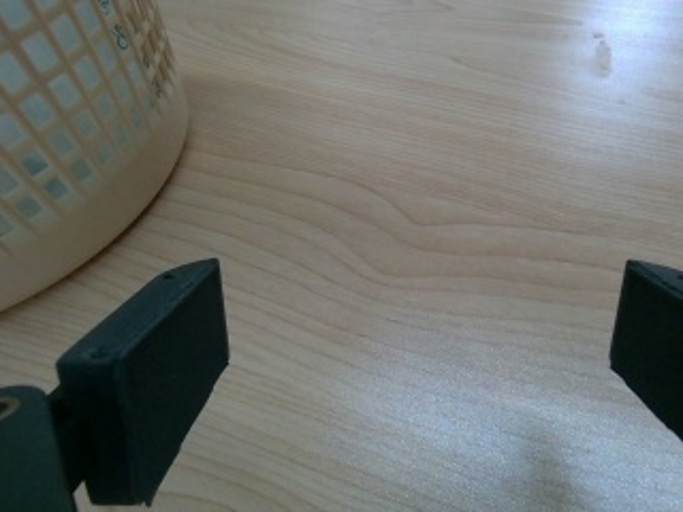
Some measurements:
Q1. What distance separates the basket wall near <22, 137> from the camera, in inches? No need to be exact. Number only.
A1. 6

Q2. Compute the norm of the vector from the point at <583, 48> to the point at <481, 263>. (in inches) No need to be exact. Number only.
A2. 6

